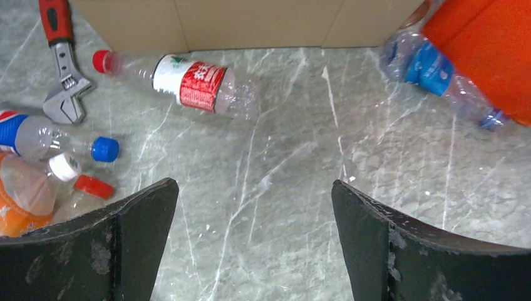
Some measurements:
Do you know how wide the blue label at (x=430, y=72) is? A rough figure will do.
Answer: approx. 6 cm
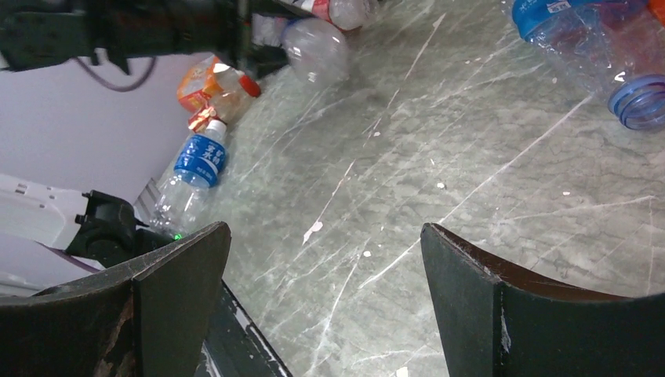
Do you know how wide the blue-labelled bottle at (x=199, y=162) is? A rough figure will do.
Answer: approx. 6 cm
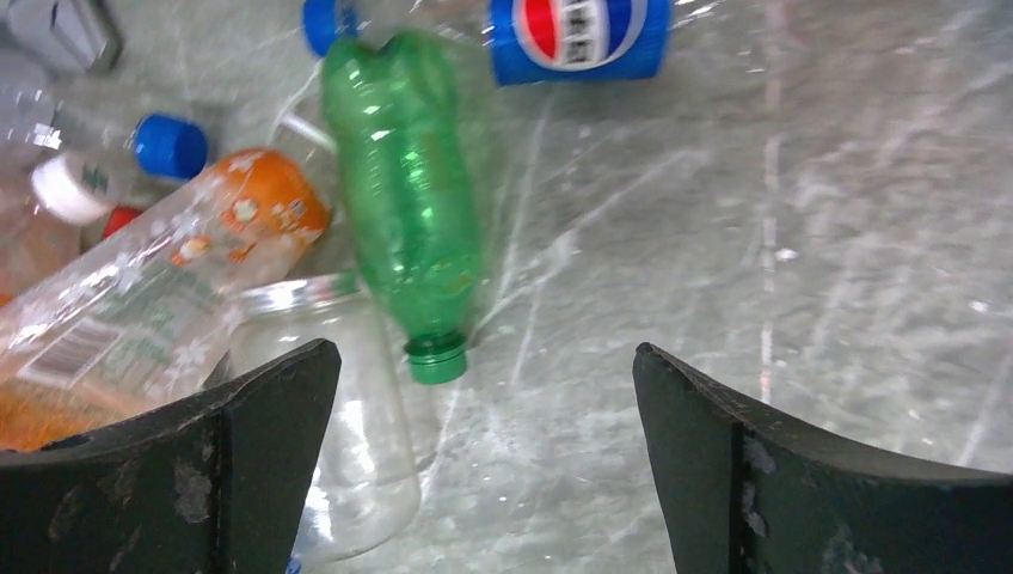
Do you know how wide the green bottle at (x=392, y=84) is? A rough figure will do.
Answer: approx. 6 cm
